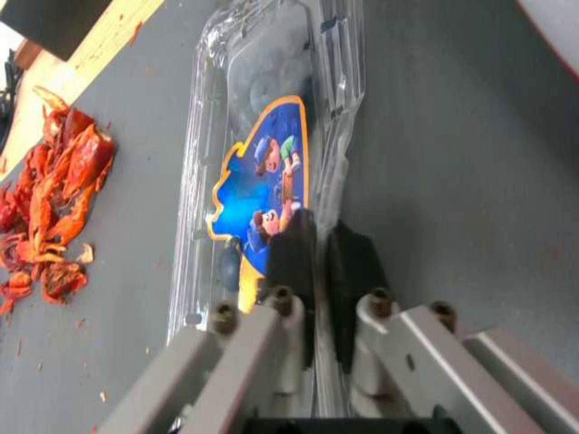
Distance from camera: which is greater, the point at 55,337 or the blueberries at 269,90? point at 55,337
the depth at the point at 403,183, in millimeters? 134
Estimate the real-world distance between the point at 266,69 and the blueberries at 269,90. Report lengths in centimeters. 1.2
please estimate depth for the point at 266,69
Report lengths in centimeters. 16.8
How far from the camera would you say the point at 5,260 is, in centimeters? 32.1
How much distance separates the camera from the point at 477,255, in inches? 4.5
